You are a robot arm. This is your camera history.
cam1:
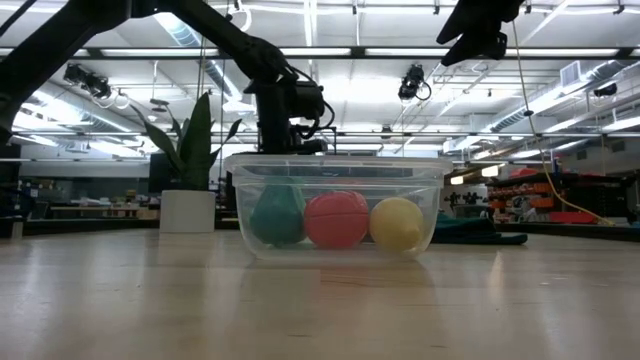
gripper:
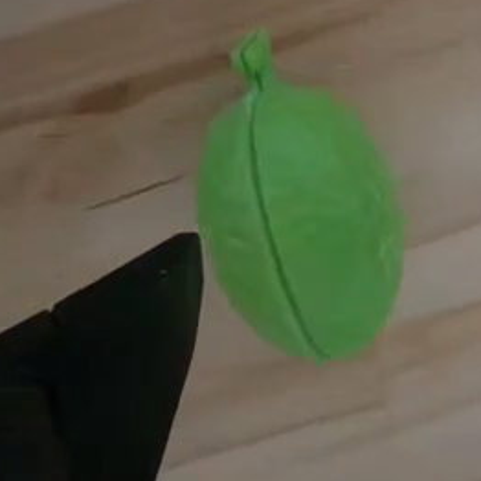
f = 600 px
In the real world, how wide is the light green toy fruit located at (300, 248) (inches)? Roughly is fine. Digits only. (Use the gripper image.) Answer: 2
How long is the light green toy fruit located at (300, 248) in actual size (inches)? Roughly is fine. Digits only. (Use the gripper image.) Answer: 3
